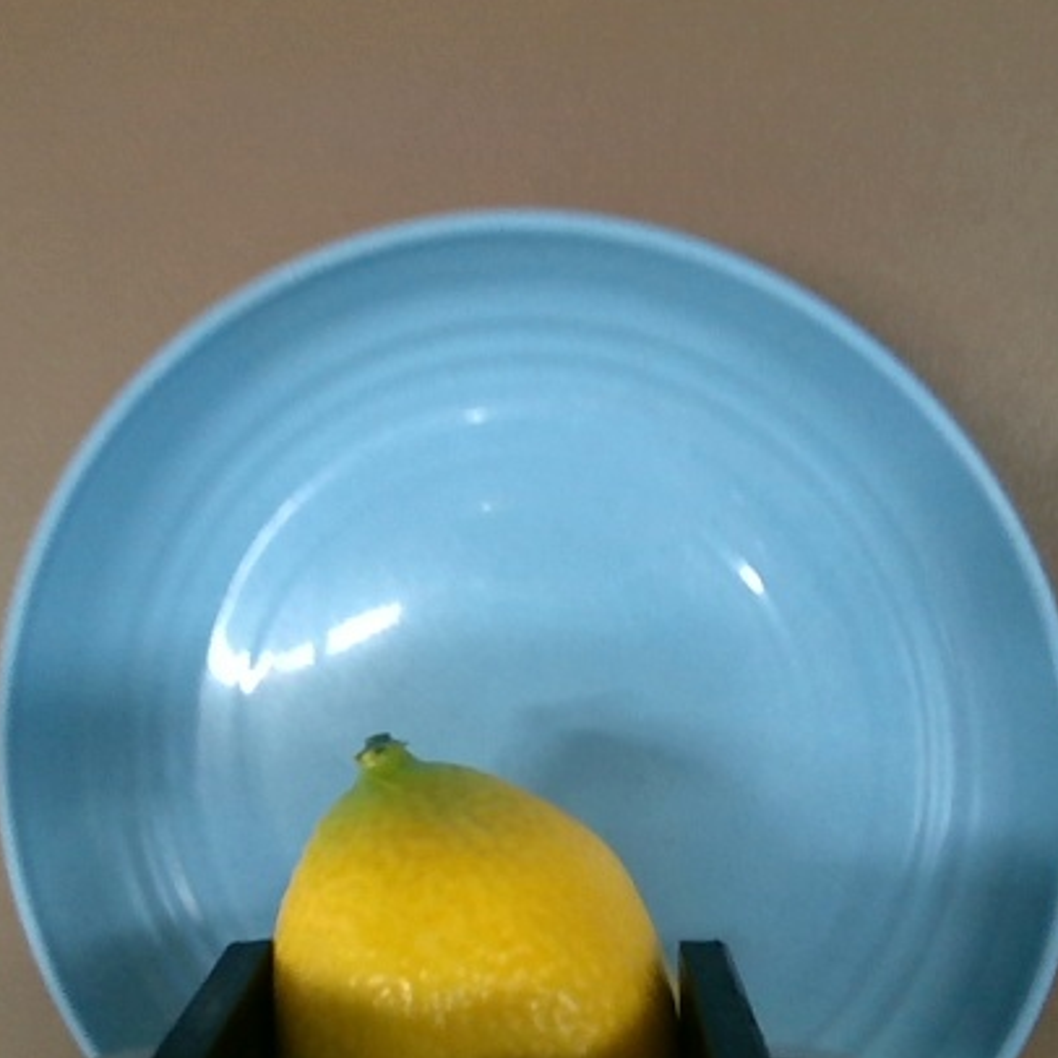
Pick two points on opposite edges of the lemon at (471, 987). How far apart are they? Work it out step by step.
Actual size ≈ 5.6 cm
Opposite edges: (274, 987), (671, 987)
Size in pixels = 671 - 274 = 397 px
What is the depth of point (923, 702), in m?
0.18
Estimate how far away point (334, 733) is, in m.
0.20
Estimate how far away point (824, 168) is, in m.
0.19
